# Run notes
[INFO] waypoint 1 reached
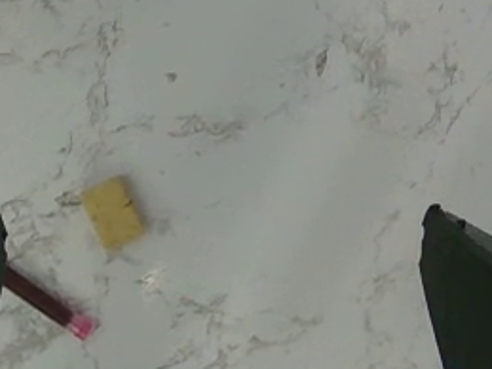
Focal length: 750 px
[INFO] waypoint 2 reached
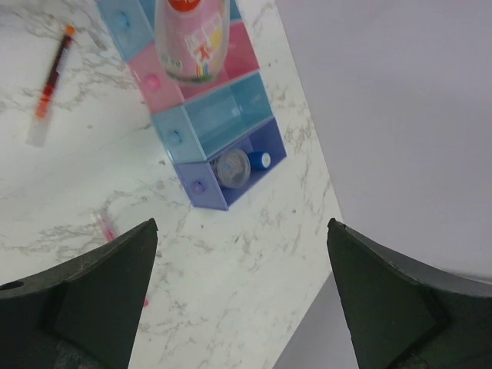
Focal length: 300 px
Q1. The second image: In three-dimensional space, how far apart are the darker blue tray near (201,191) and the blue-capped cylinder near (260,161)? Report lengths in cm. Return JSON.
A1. {"value_cm": 11.0}

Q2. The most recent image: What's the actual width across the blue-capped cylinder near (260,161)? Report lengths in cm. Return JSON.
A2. {"value_cm": 3.3}

